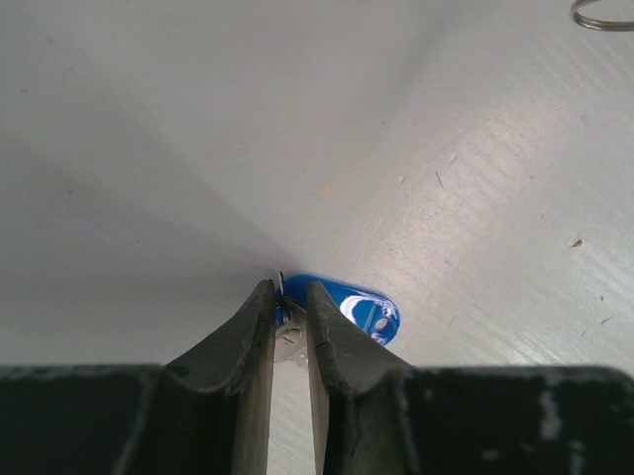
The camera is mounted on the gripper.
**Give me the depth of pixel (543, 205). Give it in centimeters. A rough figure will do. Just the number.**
16

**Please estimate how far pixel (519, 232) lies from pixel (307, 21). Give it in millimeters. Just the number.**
108

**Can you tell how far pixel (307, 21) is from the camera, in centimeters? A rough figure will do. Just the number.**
14

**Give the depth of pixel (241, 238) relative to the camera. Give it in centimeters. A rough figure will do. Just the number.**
15

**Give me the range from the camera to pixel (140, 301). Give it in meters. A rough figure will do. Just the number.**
0.15

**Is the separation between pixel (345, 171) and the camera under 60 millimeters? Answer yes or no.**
no

